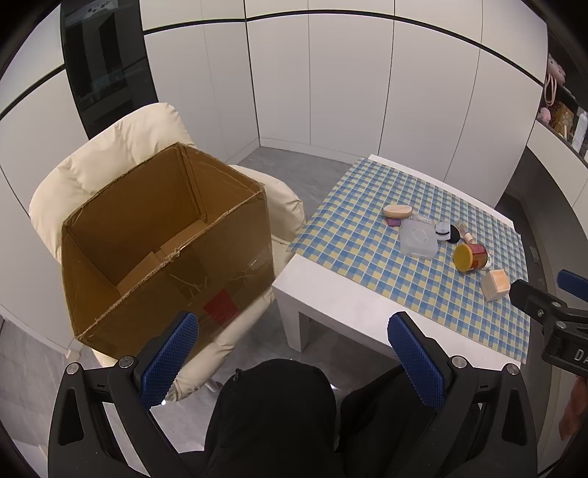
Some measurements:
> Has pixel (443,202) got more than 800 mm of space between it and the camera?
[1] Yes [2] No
[2] No
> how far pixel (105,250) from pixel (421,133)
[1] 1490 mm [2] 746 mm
[1] 1490 mm
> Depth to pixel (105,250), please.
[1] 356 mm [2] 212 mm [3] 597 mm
[1] 356 mm
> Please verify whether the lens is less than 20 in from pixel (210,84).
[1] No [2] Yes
[1] No
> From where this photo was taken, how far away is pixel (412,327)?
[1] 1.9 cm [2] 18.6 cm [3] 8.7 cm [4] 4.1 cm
[3] 8.7 cm
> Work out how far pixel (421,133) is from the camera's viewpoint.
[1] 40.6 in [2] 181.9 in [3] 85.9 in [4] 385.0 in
[1] 40.6 in
